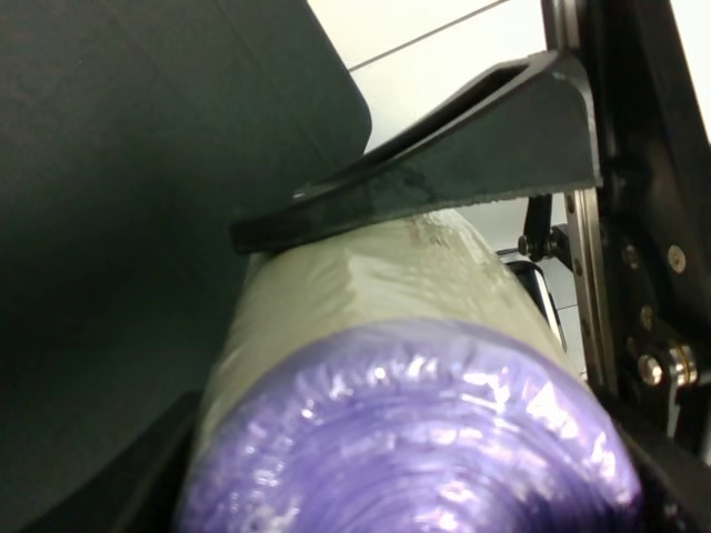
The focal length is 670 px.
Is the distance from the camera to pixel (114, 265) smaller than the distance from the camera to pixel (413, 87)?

Yes

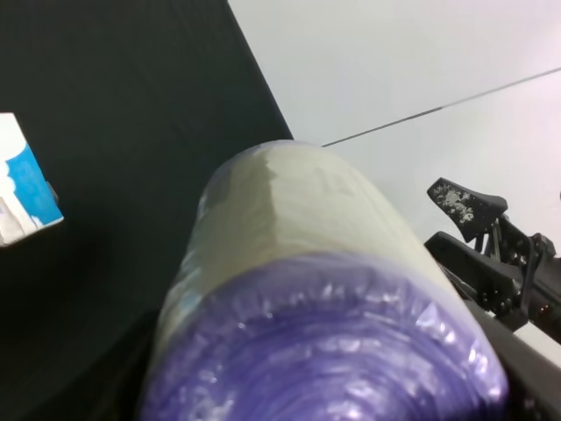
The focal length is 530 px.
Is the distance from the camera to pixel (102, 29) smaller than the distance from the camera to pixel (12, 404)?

No

